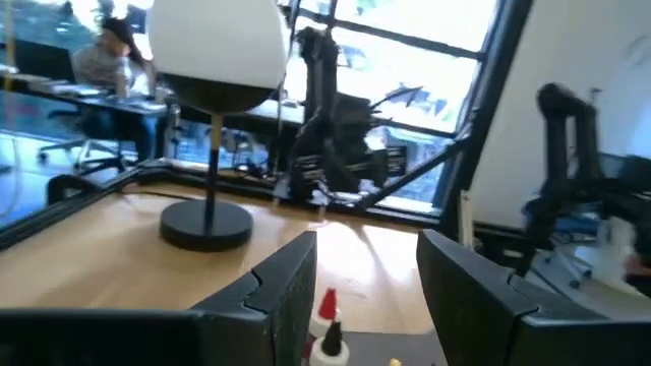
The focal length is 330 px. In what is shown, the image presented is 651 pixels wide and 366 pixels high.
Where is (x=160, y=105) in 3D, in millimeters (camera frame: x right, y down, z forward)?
(-1108, -536, 2162)

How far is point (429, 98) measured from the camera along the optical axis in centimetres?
345.3

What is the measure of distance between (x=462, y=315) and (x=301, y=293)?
0.123 feet

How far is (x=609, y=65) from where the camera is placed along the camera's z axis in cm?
245.2

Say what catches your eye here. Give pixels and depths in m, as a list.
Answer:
- seated person (102, 56): 2.147 m

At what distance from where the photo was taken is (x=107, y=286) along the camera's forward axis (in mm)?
402

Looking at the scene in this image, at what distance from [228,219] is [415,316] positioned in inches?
13.73

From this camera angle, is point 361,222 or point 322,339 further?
point 361,222

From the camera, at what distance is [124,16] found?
2282 mm

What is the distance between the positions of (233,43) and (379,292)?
416 millimetres

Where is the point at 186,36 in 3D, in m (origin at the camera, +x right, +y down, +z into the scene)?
(-0.176, -0.187, 0.407)

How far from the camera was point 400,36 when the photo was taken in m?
3.250

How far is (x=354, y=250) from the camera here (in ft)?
2.072

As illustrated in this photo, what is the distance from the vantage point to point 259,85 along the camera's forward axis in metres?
0.459

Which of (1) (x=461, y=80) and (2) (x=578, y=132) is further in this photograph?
(1) (x=461, y=80)

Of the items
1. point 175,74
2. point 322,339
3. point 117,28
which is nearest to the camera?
point 322,339

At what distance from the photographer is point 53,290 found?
0.379 meters

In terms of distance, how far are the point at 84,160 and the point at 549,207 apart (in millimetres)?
3595
